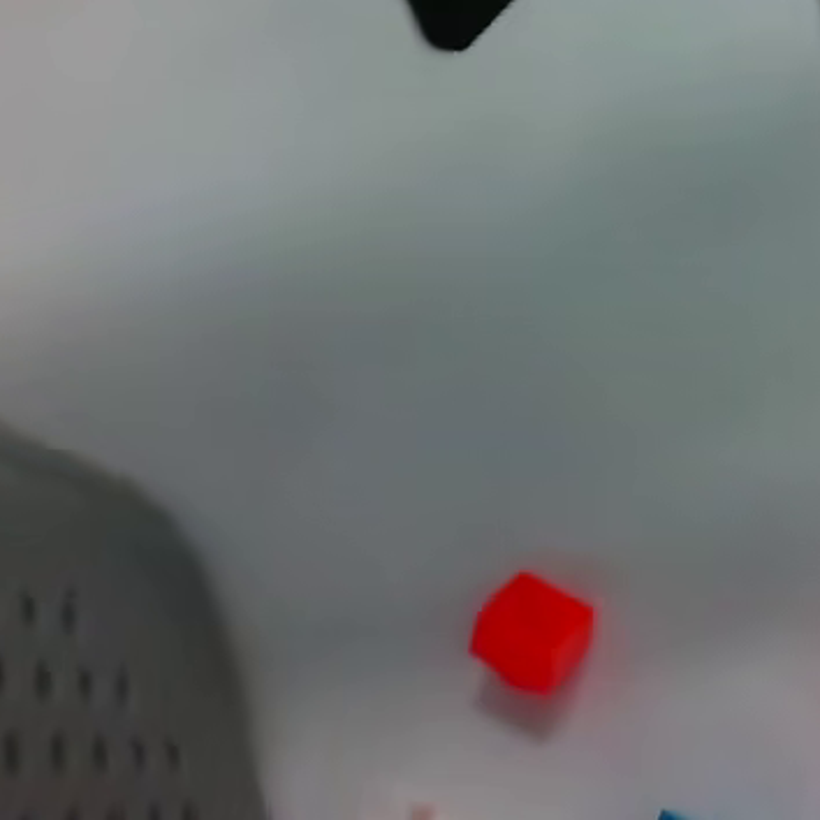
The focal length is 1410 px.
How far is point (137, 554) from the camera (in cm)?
23.6
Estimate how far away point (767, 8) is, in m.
0.28
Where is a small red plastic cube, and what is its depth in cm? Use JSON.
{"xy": [531, 633], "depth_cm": 23.7}
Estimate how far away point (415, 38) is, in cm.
29.7
